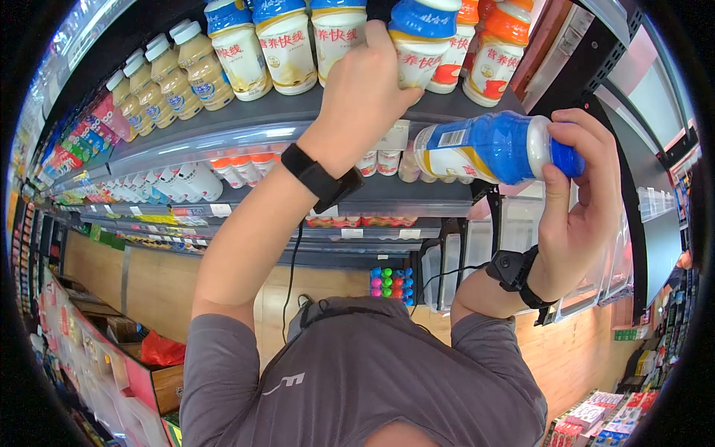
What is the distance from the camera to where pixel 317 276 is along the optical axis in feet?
5.378

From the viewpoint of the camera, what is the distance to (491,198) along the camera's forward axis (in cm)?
53.4

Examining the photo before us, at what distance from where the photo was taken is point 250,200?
0.211m

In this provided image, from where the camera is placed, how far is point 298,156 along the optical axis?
0.650ft

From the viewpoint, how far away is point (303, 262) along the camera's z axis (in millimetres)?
1446

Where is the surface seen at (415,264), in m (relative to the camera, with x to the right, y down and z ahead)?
(0.348, 0.286, 1.327)

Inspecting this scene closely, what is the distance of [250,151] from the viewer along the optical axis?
0.438m

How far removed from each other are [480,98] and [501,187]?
0.293 meters

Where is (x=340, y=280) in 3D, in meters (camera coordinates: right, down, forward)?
(-0.120, 0.460, 1.602)

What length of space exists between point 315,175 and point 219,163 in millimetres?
409

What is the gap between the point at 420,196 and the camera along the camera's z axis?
1.993 feet

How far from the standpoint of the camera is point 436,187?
573 mm

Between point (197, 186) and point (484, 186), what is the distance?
773 millimetres

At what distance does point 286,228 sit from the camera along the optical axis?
0.740ft

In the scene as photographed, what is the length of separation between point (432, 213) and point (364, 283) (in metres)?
0.985

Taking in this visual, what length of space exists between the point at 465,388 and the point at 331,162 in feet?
0.885

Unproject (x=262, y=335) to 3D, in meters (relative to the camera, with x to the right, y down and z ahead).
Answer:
(-0.764, 0.959, 1.567)
